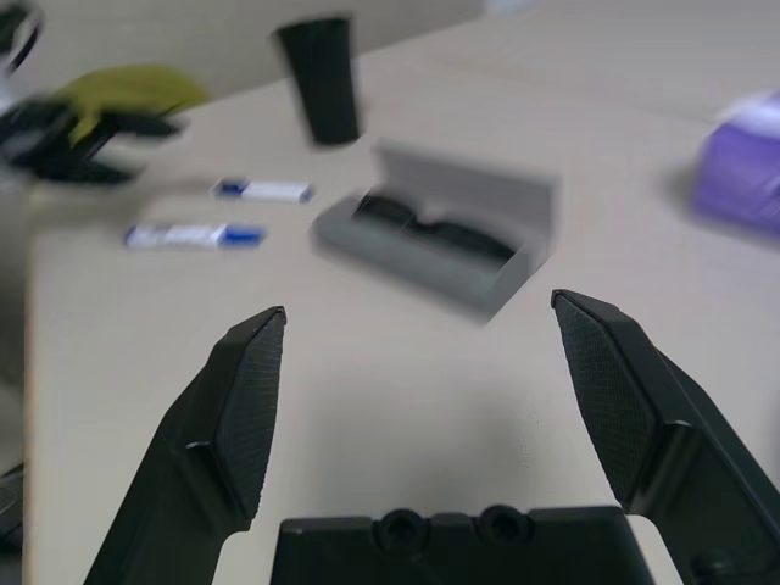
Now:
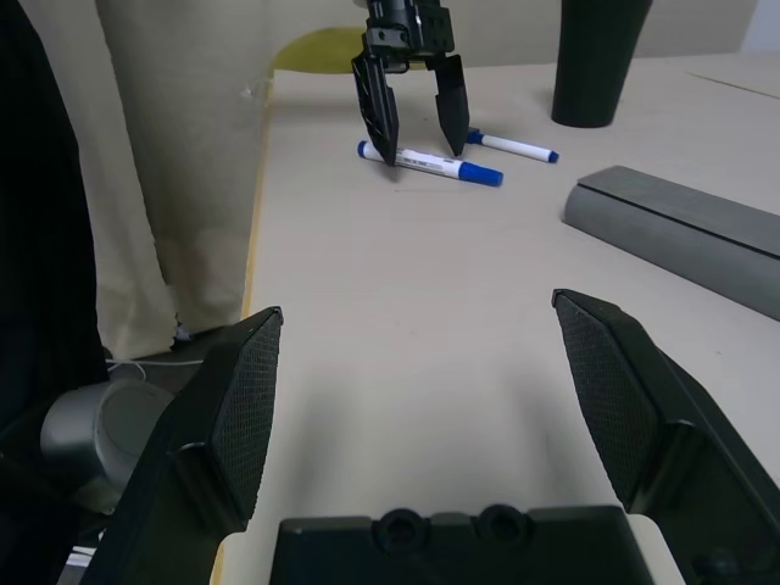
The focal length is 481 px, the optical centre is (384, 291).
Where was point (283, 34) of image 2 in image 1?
[29, 87]
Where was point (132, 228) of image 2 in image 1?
out of view
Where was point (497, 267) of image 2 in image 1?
hidden
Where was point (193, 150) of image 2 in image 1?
out of view
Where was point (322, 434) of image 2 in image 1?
hidden
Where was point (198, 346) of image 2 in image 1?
hidden
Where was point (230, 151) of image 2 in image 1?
[20, 223]
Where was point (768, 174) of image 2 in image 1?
[478, 155]
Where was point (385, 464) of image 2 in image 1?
hidden
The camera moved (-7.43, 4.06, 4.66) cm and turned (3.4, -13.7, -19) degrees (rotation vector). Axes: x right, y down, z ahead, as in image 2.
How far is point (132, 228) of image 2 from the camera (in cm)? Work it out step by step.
Match in image 1: out of view, so can't triangulate
Depth by eye ~ 102.8 cm
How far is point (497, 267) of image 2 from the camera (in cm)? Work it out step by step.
Match in image 1: hidden, so can't triangulate
Depth by eye ~ 27.5 cm
